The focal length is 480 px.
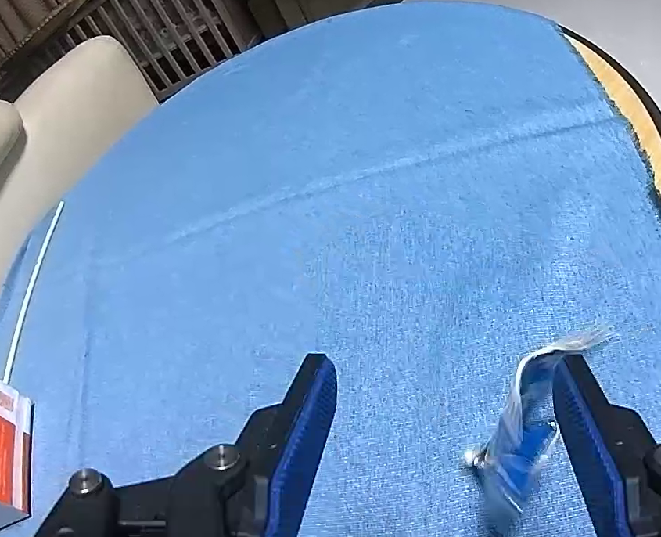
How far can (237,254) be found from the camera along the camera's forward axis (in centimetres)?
44.1

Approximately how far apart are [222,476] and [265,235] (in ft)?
1.206

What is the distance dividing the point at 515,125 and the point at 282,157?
249 mm

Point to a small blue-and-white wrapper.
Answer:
[523,441]

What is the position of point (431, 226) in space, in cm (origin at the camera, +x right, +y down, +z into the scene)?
(7.4, -3.1, 35.1)

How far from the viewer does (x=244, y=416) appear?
1.073ft

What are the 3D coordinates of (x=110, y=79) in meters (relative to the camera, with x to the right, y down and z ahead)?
(-0.528, -0.413, 0.968)

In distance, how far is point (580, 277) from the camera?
0.872ft

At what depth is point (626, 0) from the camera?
1507 mm

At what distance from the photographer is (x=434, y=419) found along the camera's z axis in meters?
0.261

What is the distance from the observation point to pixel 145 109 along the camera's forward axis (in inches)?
42.23

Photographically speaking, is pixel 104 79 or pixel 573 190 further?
pixel 104 79

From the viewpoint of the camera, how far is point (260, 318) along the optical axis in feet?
1.235

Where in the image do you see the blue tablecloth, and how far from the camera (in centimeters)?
[363, 191], 41.2 centimeters

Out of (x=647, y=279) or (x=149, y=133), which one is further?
(x=149, y=133)

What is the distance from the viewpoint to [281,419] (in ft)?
0.325

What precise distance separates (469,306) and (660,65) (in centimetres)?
149.9

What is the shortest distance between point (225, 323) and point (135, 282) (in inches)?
6.69

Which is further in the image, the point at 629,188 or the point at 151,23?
the point at 151,23
